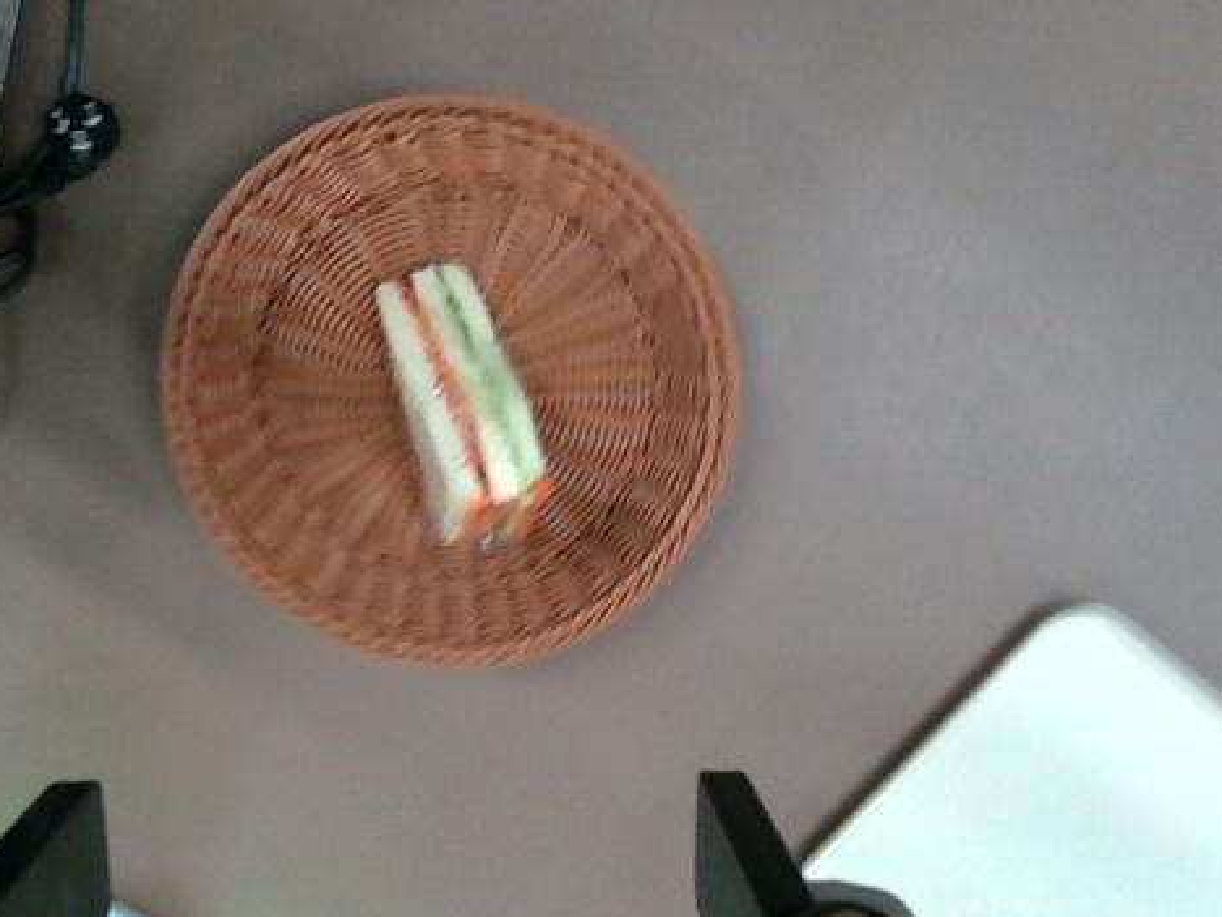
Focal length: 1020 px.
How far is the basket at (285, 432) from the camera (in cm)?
52.4
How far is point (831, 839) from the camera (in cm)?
62.1
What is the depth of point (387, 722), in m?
0.617
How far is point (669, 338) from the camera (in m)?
0.537
